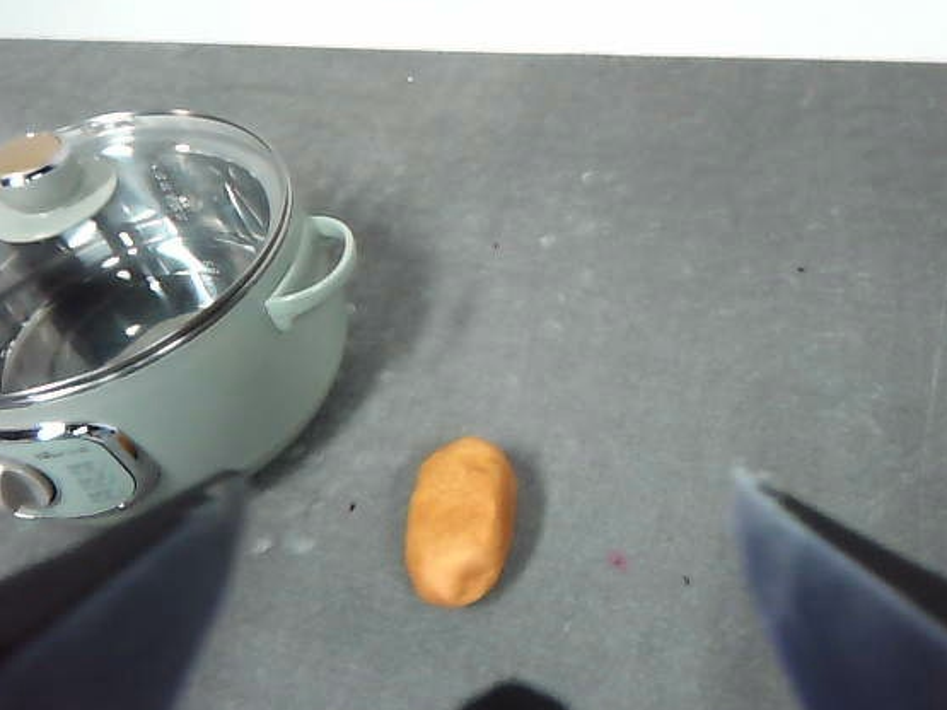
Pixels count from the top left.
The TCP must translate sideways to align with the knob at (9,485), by 24.5 cm to the left.
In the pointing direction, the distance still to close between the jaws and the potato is 21.3 cm.
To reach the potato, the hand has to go left.
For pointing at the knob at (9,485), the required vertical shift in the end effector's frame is down.
